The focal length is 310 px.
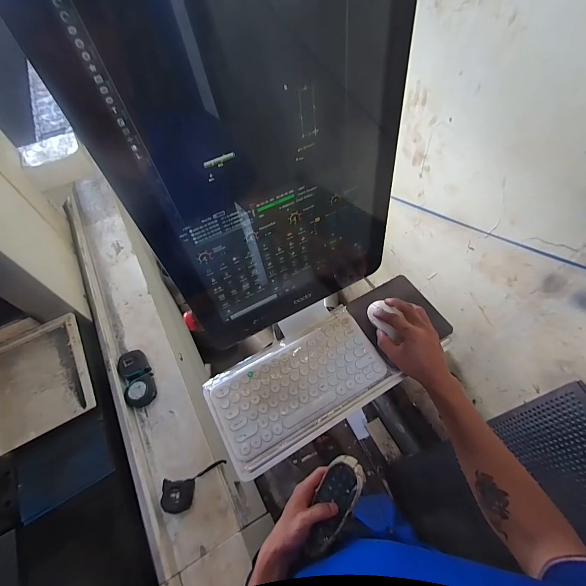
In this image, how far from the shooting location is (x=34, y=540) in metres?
0.680

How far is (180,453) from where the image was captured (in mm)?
775

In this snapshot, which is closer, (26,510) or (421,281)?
(26,510)

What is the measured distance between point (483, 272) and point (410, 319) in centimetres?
37.1

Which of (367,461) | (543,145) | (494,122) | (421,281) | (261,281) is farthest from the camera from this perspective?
(367,461)

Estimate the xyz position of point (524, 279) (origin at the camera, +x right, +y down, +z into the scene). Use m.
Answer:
(0.503, -0.030, 0.669)

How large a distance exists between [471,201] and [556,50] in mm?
298

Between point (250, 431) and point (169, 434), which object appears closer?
point (250, 431)

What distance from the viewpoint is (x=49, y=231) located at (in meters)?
1.038

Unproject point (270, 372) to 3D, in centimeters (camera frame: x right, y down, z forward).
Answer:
(-3.9, 13.6, 53.1)

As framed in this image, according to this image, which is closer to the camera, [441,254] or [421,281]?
[441,254]

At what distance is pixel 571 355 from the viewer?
2.143 feet

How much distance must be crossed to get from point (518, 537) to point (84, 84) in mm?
652

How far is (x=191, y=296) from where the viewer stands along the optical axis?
0.407m

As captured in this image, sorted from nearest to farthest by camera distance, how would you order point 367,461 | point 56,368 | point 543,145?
point 543,145 → point 56,368 → point 367,461

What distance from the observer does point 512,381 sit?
2.759 feet

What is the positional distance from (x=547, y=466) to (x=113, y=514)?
1.030 metres

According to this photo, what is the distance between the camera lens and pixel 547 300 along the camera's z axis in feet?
2.131

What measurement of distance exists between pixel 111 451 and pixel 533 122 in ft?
3.715

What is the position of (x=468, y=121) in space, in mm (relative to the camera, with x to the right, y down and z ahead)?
(363, -355, 639)

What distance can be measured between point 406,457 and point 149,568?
3.542 ft

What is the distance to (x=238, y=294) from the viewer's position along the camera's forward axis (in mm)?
448

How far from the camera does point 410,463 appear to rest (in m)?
1.358
